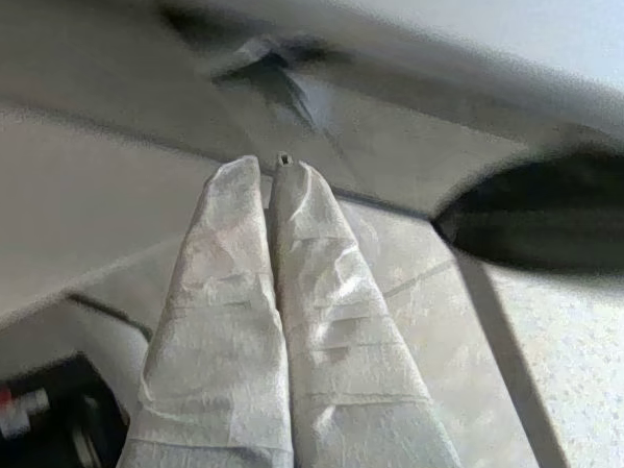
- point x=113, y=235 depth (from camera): 37 centimetres
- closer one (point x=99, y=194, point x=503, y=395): point x=99, y=194
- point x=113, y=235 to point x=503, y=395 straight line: 27 centimetres
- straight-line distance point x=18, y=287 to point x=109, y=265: 5 centimetres
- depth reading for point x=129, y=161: 37 centimetres
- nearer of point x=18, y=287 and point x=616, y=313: point x=18, y=287
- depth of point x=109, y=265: 37 centimetres
